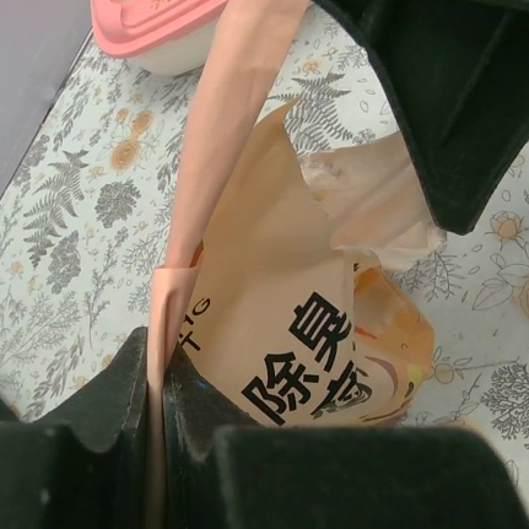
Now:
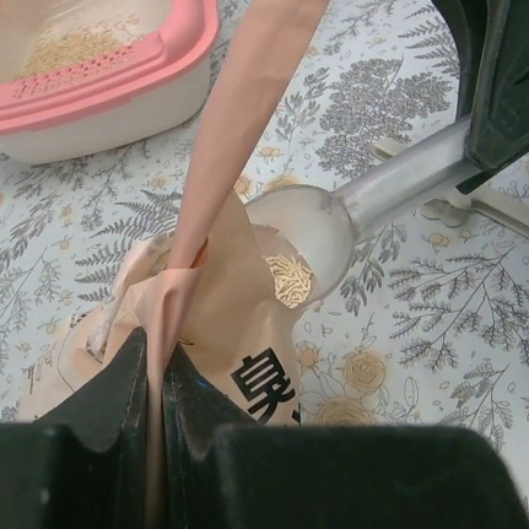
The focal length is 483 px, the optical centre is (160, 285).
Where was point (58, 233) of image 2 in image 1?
hidden
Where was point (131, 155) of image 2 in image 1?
hidden
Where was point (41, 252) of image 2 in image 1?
hidden
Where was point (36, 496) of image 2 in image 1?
on the gripper
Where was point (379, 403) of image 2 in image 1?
out of view
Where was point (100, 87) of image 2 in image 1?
out of view
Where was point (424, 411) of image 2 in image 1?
out of view
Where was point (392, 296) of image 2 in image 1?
out of view
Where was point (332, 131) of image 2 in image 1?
out of view
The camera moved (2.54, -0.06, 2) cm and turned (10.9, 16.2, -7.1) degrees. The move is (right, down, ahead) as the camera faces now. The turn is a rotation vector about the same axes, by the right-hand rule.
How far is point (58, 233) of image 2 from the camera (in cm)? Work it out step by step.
Same point in image 1: hidden, so can't triangulate
Estimated depth ≈ 47.1 cm
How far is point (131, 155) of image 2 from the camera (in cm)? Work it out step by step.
Same point in image 1: hidden, so can't triangulate
Estimated depth ≈ 49.7 cm
